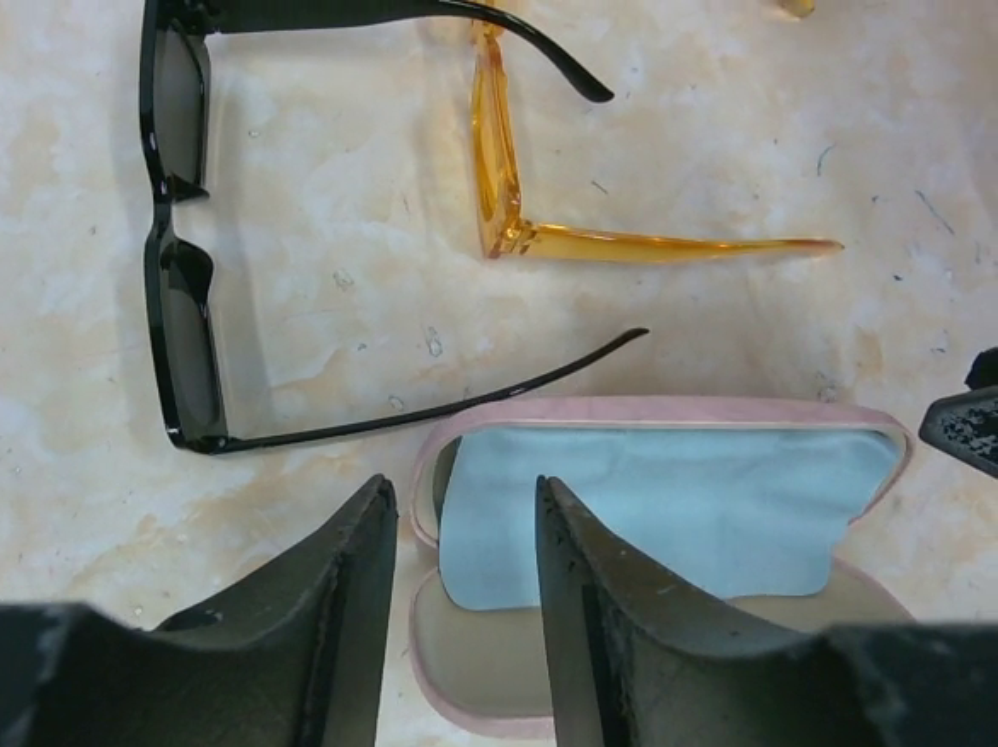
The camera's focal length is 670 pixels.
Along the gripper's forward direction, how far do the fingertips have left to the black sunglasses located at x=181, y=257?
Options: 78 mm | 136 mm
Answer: 78 mm
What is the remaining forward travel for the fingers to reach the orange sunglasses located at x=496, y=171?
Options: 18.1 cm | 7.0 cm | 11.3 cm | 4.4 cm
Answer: 11.3 cm
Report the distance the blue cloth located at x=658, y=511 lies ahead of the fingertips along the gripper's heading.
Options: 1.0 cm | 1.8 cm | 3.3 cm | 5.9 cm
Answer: 3.3 cm
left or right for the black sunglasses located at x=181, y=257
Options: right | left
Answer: left
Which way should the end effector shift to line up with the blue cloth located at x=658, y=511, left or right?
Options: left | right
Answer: right
